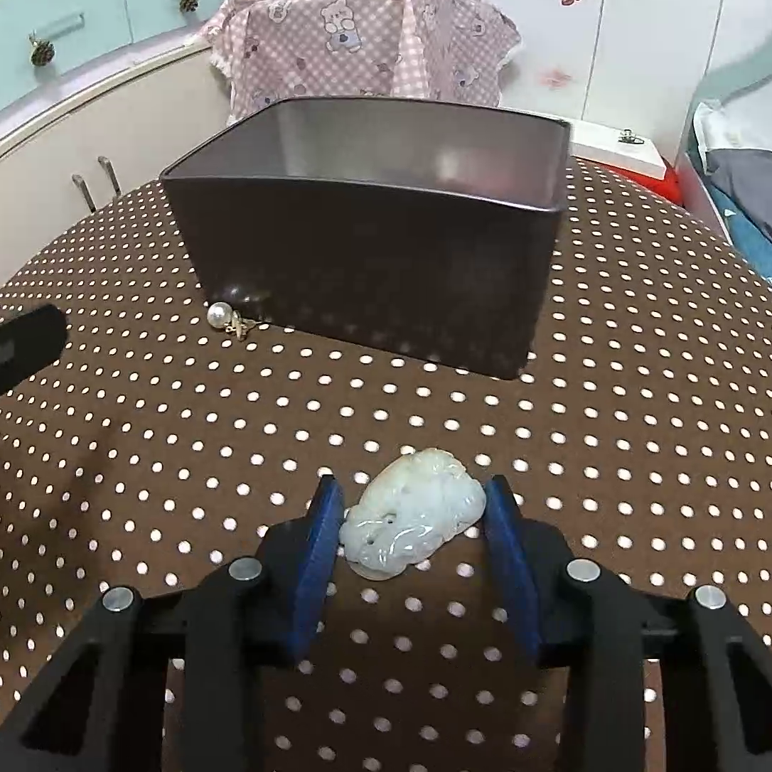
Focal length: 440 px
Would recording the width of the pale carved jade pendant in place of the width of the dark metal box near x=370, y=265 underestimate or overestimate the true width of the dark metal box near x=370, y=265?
Underestimate

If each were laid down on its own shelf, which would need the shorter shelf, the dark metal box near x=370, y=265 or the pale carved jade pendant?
The pale carved jade pendant

